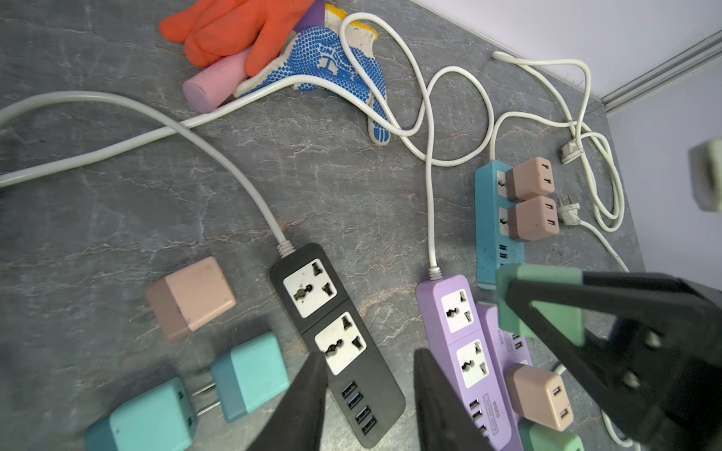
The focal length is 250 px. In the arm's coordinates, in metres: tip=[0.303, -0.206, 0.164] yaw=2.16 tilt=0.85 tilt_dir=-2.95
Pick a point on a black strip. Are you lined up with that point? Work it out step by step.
Black strip: at (335, 339)
Where the gripper would land if lowered vertically: (301, 335)
Gap right in the picture: about 0.029 m
Gap up in the picture: about -0.004 m
Picture right, in the arm's axes = (cos(yaw), sin(yaw)) = (cos(2.16), sin(2.16)) = (-0.556, 0.831)
Picture up, in the arm's axes = (-sin(yaw), cos(yaw)) = (-0.831, -0.556)
Move = gap right * picture right + gap up * picture up = 0.029 * (-0.556, 0.831) + (-0.004) * (-0.831, -0.556) = (-0.013, 0.026) m
Target = tip + move = (0.303, -0.206) + (-0.013, 0.026) = (0.290, -0.180) m
Length of the move = sqrt((-0.013)^2 + 0.026^2) = 0.029 m
Lined up (within 0.02 m)? 0.029 >= 0.02, so no
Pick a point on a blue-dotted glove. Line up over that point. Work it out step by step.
Blue-dotted glove: at (332, 62)
Where the gripper would land if lowered vertically: (301, 335)
Gap right in the picture: about 0.018 m
Gap up in the picture: about 0.267 m
Picture right, in the arm's axes = (cos(yaw), sin(yaw)) = (cos(2.16), sin(2.16)) = (-0.556, 0.831)
Picture up, in the arm's axes = (-sin(yaw), cos(yaw)) = (-0.831, -0.556)
Move = gap right * picture right + gap up * picture up = 0.018 * (-0.556, 0.831) + 0.267 * (-0.831, -0.556) = (-0.232, -0.133) m
Target = tip + move = (0.303, -0.206) + (-0.232, -0.133) = (0.071, -0.339) m
Length of the move = sqrt((-0.232)^2 + (-0.133)^2) = 0.267 m
Lined up to begin with (within 0.02 m)? 0.267 >= 0.02, so no
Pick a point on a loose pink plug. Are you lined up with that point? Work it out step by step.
Loose pink plug: at (191, 297)
Where the gripper would land if lowered vertically: (301, 335)
Gap right in the picture: about -0.079 m
Gap up in the picture: about 0.028 m
Picture right, in the arm's axes = (cos(yaw), sin(yaw)) = (cos(2.16), sin(2.16)) = (-0.556, 0.831)
Picture up, in the arm's axes = (-sin(yaw), cos(yaw)) = (-0.831, -0.556)
Move = gap right * picture right + gap up * picture up = -0.079 * (-0.556, 0.831) + 0.028 * (-0.831, -0.556) = (0.021, -0.081) m
Target = tip + move = (0.303, -0.206) + (0.021, -0.081) = (0.324, -0.287) m
Length of the move = sqrt(0.021^2 + (-0.081)^2) = 0.084 m
Lined up (within 0.02 m)? 0.084 >= 0.02, so no
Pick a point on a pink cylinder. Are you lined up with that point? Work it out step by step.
Pink cylinder: at (214, 85)
Where the gripper would land if lowered vertically: (301, 335)
Gap right in the picture: about -0.085 m
Gap up in the picture: about 0.187 m
Picture right, in the arm's axes = (cos(yaw), sin(yaw)) = (cos(2.16), sin(2.16)) = (-0.556, 0.831)
Picture up, in the arm's axes = (-sin(yaw), cos(yaw)) = (-0.831, -0.556)
Move = gap right * picture right + gap up * picture up = -0.085 * (-0.556, 0.831) + 0.187 * (-0.831, -0.556) = (-0.108, -0.175) m
Target = tip + move = (0.303, -0.206) + (-0.108, -0.175) = (0.195, -0.381) m
Length of the move = sqrt((-0.108)^2 + (-0.175)^2) = 0.206 m
Lined up (within 0.02 m)? 0.206 >= 0.02, so no
